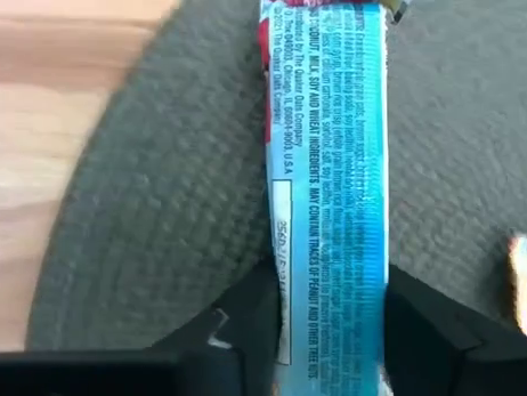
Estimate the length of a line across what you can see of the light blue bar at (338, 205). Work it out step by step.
Physical size ≈ 2.8 cm
Opposite edges: (269, 205), (388, 205)
Size in the image = 388 - 269 = 119 px
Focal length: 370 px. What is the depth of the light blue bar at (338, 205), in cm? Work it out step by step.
Depth = focal length · physical size / size in the image = 370 · 2.8 / 119 = 8.7 cm
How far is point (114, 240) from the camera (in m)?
0.102
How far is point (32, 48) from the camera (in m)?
0.095
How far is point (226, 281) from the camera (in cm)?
10.8
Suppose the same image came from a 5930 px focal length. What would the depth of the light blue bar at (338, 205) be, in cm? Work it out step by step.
Depth = focal length · physical size / size in the image = 5930 · 2.8 / 119 = 139.5 cm
